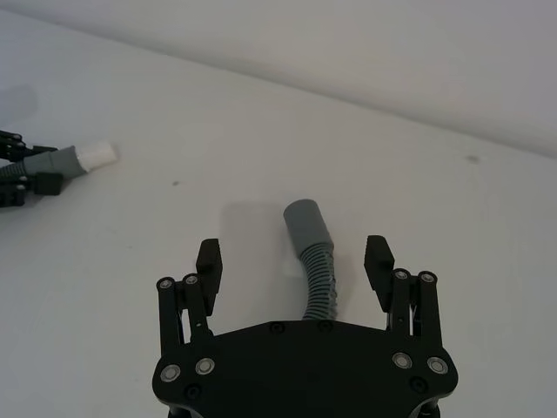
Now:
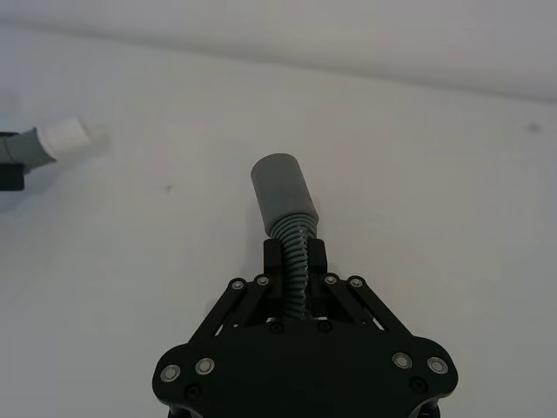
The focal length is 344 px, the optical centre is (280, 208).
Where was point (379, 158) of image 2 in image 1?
[354, 174]
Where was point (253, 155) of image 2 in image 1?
[250, 161]
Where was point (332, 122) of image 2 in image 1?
[319, 139]
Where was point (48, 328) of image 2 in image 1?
[75, 291]
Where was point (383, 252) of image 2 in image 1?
[350, 250]
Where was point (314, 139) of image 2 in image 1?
[302, 153]
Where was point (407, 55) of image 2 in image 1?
[386, 89]
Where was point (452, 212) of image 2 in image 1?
[406, 224]
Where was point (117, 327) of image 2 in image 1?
[133, 294]
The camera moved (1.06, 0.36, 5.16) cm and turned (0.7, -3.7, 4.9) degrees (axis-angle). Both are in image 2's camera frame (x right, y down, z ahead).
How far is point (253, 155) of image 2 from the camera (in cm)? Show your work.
In image 1: (250, 161)
Lens distortion: small
With the camera's turn undone = (250, 161) rotated by (-0.7, 3.7, -4.9) degrees = (269, 167)
Parallax in x = 269 - 253 = 16 px
Pixels from centre = 269 - 280 = -11 px
Depth = (focal length * move right - pixels from centre * move ahead) / parallax = (344 * 1.06 - (-11) * 5.16) / 16 = (364.64 - (-56.76)) / 16 = 421.4 / 16 = 26.3 cm
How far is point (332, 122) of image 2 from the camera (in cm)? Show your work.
In image 1: (319, 139)
Lens distortion: small
With the camera's turn undone = (319, 139) rotated by (-0.7, 3.7, -4.9) degrees = (336, 139)
Parallax in y = 139 - 122 = 17 px
Pixels from centre = 139 - 208 = -69 px
Depth = (focal length * move down - pixels from centre * move ahead) / parallax = (344 * 0.36 - (-69) * 5.16) / 17 = (123.84 - (-356.04)) / 17 = 479.88 / 17 = 28.2 cm
